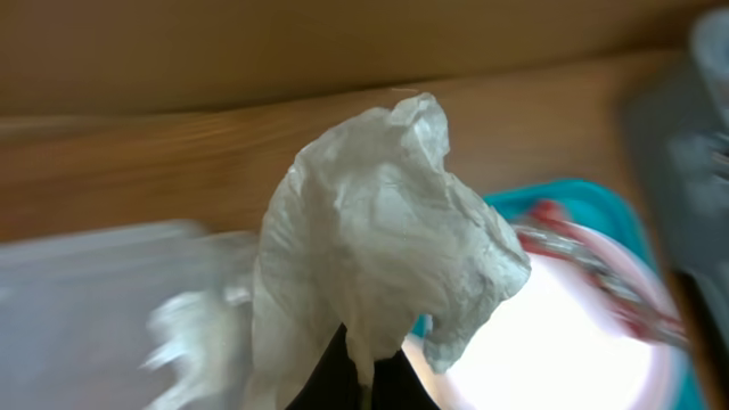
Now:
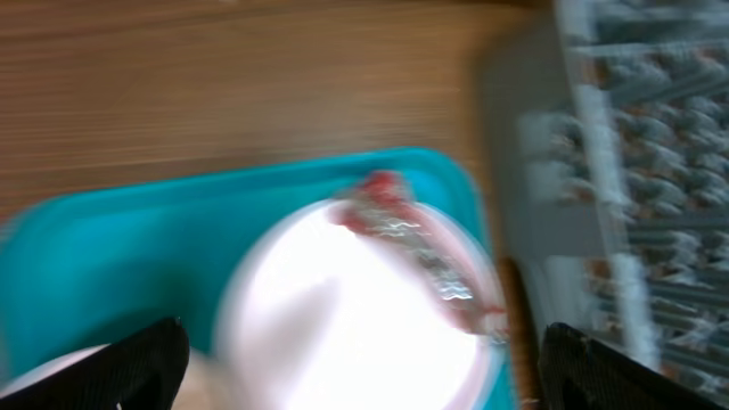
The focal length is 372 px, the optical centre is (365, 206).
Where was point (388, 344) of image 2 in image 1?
[564, 347]
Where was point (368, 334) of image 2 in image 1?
[545, 336]
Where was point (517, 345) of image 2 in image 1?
[702, 360]
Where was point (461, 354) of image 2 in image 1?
[638, 361]
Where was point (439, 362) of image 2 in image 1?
[615, 367]
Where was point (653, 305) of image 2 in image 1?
out of view
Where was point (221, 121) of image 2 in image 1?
hidden
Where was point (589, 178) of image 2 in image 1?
out of view
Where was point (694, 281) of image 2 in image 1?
out of view
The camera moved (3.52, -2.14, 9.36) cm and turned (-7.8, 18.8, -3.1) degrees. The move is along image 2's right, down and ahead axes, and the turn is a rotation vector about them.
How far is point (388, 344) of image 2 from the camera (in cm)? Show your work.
Same point in image 1: (564, 347)
Lens distortion: small
With the camera's turn undone = (564, 347) rotated by (7.8, -18.8, 3.1) degrees = (416, 286)
Parallax in y = 286 - 344 = -58 px
Pixels from centre = 286 - 206 = 80 px
Depth = (focal length · move down - pixels from centre · move ahead) / parallax = (372 · (-2.14) - 80 · 9.36) / (-58) = (-796.08 - 748.8) / (-58) = -1544.88 / (-58) = 26.6 cm
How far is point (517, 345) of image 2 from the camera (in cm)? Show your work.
Same point in image 1: (702, 360)
Lens distortion: small
With the camera's turn undone = (702, 360) rotated by (7.8, -18.8, 3.1) degrees = (512, 292)
Parallax in y = 292 - 345 = -53 px
Pixels from centre = 292 - 206 = 86 px
Depth = (focal length · move down - pixels from centre · move ahead) / parallax = (372 · (-2.14) - 86 · 9.36) / (-53) = (-796.08 - 804.96) / (-53) = -1601.04 / (-53) = 30.2 cm
